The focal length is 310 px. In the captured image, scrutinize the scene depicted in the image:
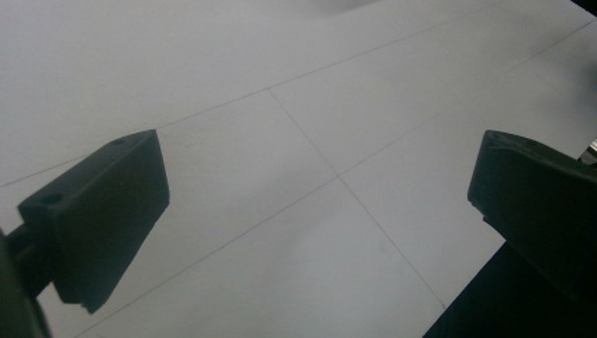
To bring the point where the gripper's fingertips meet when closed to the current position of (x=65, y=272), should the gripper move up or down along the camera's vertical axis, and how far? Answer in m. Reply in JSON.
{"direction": "down", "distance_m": 0.024}

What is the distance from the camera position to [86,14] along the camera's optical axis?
24.4cm

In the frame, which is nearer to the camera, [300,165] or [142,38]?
[300,165]

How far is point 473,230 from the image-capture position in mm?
223

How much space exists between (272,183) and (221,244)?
5.2cm

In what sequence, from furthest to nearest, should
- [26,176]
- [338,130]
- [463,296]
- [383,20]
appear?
1. [383,20]
2. [338,130]
3. [463,296]
4. [26,176]

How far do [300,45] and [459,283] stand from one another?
9.17 inches

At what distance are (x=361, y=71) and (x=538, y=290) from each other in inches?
8.60

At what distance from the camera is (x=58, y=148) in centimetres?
18.5

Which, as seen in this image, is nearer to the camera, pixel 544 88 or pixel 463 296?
pixel 463 296

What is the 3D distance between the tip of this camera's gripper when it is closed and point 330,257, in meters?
0.102

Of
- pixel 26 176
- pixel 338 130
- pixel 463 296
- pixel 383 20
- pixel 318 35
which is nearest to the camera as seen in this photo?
pixel 26 176

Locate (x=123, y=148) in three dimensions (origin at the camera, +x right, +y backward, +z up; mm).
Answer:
(-43, -74, 5)

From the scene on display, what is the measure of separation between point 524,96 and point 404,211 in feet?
0.740

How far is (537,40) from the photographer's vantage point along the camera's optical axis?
15.61 inches

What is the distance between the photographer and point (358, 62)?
0.954 ft

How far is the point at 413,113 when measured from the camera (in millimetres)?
272

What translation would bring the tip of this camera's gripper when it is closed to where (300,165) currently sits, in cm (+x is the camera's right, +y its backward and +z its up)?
(-0.3, -11.1, -0.2)

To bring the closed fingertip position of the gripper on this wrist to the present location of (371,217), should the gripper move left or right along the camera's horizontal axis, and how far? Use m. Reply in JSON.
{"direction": "right", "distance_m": 0.045}

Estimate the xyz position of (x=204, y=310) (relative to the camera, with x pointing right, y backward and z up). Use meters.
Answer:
(-0.049, -0.159, -0.074)

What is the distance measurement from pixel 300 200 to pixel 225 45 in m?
0.154

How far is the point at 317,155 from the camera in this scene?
0.226m

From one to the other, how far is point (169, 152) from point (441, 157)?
21.0 centimetres

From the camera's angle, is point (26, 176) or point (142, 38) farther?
point (142, 38)

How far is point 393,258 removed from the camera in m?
0.198

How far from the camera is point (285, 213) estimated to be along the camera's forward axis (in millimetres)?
197

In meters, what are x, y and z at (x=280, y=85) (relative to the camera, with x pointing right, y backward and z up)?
(-0.015, -0.254, 0.070)
